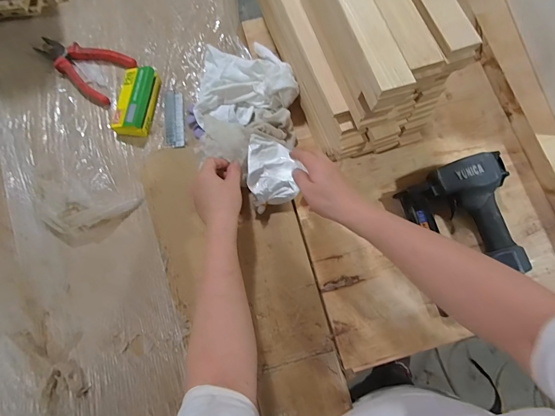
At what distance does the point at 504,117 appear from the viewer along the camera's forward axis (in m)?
0.607

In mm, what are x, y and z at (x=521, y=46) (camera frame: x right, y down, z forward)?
(451, -299, 606)

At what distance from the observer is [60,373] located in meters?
0.484

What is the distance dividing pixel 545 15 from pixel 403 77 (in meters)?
0.422

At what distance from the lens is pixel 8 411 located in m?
0.475

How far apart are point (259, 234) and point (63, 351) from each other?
0.347m

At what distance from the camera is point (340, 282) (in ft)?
1.738

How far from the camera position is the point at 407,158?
1.932ft

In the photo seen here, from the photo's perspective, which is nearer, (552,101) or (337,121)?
(337,121)

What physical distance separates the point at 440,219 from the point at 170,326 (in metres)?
0.475

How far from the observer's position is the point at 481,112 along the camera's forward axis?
0.613m

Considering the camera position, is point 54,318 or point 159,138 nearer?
point 54,318

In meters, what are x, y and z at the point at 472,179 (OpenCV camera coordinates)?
(0.305, -0.044, 0.512)

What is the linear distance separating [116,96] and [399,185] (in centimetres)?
54.7

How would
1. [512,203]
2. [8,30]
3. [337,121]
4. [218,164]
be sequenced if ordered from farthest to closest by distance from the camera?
1. [8,30]
2. [512,203]
3. [218,164]
4. [337,121]

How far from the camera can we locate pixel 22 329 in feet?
1.668

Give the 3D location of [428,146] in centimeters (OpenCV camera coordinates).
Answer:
(27.5, -11.3, 59.8)

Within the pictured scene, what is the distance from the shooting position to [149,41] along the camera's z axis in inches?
25.76

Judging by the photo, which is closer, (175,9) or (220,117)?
(220,117)

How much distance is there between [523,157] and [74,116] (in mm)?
821

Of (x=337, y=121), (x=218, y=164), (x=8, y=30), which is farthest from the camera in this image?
(x=8, y=30)

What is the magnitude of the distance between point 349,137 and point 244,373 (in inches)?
13.10

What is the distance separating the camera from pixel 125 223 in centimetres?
55.8
